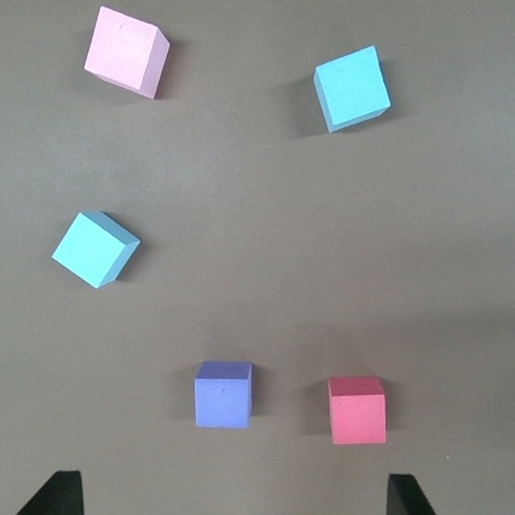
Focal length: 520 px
Question: Seen from behind a backlit sign showing this photo, does the purple cube located at [223, 382] appear to the right or left of the light blue block located at [95, 248]?
Answer: Left

Question: Split the photo with one vertical cut so the light blue block located at [95, 248] and the purple cube located at [223, 382] land in different parts: is the light blue block located at [95, 248] in the right or left part?
Answer: Left

